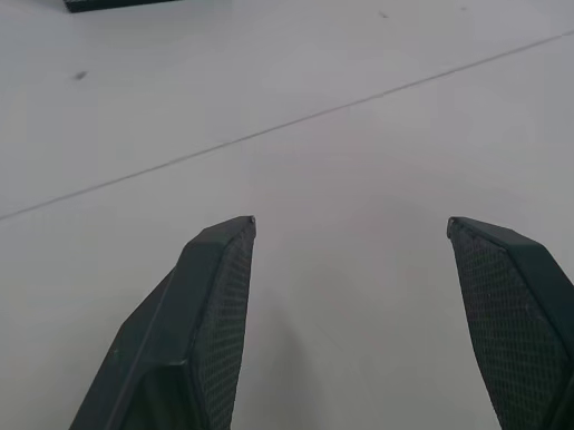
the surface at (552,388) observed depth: 6.0 cm
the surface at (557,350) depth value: 5.9 cm
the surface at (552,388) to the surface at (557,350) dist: 0.6 cm
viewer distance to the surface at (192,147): 20.6 cm
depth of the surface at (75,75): 23.7 cm
